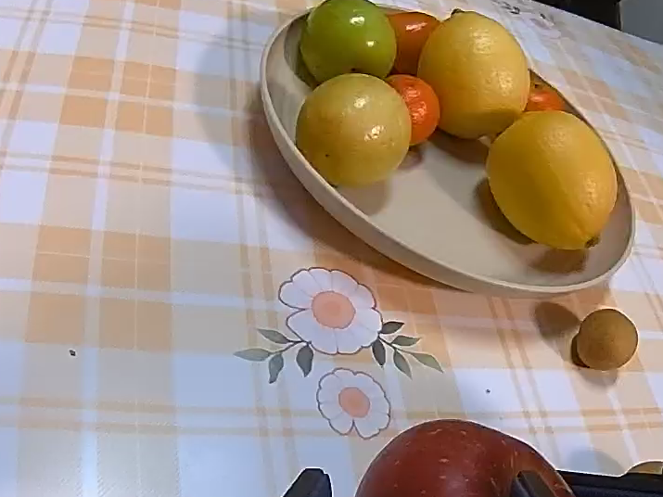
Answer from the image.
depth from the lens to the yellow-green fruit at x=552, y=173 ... 28.9 centimeters.
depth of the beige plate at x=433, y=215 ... 30.0 centimeters.
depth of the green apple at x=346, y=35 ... 29.3 centimeters.
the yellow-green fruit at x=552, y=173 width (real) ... 6.0 centimeters.
